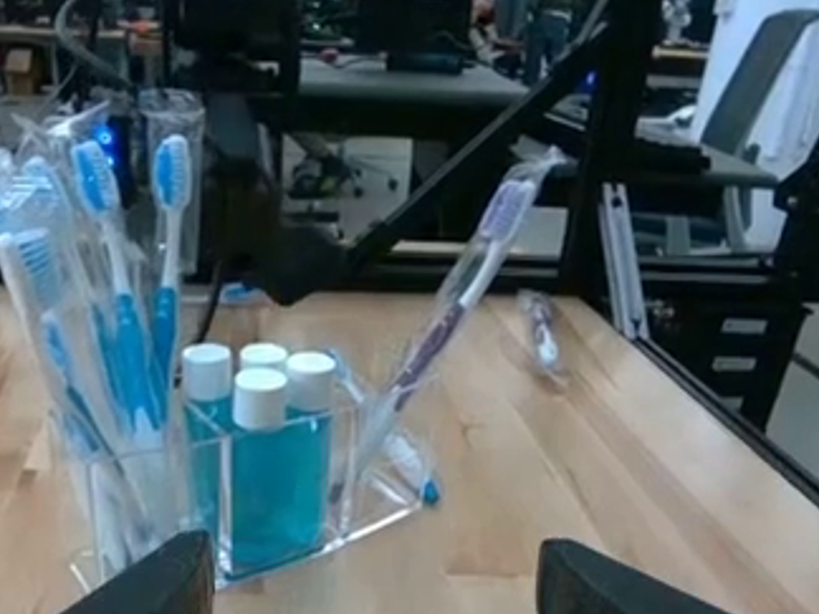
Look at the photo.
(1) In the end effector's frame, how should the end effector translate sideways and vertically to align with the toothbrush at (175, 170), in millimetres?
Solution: 64 mm left and 40 mm up
